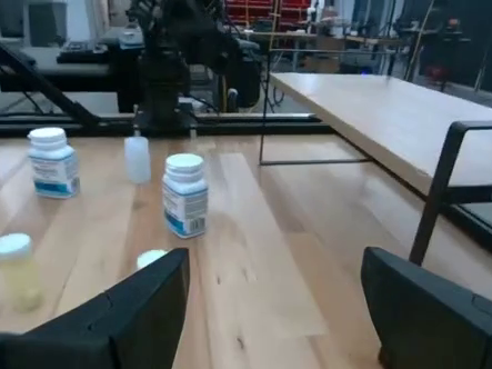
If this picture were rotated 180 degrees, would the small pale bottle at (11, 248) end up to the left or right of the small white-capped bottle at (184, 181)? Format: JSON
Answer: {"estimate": "right"}
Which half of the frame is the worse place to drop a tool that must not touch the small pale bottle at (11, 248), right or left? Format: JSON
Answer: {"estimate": "left"}
